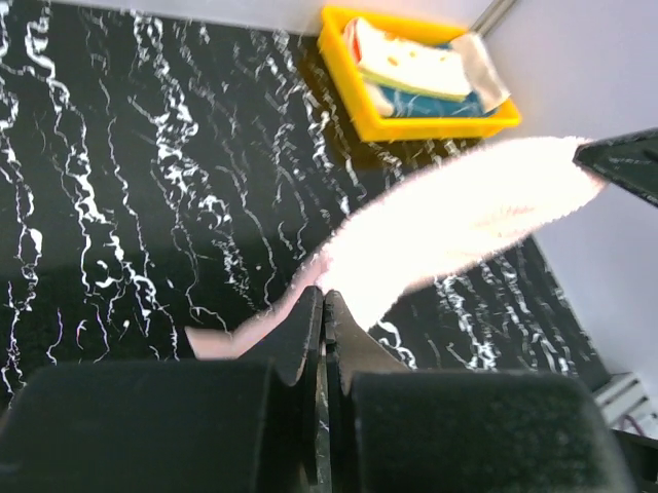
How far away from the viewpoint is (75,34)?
0.508m

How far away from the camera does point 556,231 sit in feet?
2.568

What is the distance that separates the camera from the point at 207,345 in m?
0.420

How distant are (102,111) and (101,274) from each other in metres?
0.211

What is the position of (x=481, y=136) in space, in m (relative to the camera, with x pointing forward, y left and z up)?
(0.807, -0.306, 0.231)

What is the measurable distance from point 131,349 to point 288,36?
56.5 cm

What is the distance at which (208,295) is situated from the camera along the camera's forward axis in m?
0.445

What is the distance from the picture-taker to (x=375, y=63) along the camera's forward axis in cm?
67.7

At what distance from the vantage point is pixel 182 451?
0.098ft

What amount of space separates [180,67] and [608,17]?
694 mm

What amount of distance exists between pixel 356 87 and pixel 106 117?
356mm

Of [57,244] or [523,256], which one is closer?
[57,244]

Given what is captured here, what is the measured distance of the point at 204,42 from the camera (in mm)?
596

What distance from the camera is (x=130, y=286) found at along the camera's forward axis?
1.357ft

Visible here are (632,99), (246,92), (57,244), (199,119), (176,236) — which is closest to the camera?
(57,244)

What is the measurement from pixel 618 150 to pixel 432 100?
0.544 metres

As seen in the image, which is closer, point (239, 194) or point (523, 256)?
point (239, 194)

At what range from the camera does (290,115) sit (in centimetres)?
61.1

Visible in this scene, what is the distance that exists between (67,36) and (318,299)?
57.3cm

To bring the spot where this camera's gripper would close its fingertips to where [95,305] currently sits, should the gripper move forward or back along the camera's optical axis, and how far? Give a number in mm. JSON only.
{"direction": "forward", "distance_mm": 243}

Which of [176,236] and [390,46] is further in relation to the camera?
[390,46]

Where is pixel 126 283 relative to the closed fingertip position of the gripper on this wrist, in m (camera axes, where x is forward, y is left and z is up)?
(0.264, 0.209, -0.016)

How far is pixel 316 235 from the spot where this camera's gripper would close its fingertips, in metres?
0.394

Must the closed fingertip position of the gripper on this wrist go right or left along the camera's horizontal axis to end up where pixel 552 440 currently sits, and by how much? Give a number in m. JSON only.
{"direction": "right", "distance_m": 0.019}

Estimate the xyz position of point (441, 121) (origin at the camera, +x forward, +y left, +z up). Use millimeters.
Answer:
(694, -193, 224)

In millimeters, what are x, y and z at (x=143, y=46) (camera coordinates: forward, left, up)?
(545, 257, 280)

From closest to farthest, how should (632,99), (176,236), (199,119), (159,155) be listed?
(176,236), (159,155), (199,119), (632,99)
